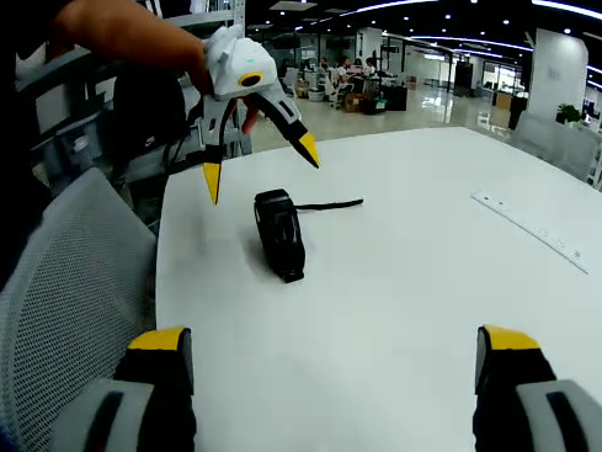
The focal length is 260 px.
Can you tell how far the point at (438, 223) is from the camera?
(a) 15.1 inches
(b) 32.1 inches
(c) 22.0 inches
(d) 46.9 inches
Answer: a
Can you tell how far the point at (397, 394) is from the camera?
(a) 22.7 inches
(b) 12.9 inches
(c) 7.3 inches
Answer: c
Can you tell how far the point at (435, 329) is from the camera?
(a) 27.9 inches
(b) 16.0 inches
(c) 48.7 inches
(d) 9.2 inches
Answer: d
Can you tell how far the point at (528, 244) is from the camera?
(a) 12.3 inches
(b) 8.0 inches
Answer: a
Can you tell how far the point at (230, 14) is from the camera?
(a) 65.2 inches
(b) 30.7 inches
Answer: b
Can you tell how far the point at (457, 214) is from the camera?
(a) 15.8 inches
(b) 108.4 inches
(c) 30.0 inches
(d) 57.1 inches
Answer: a
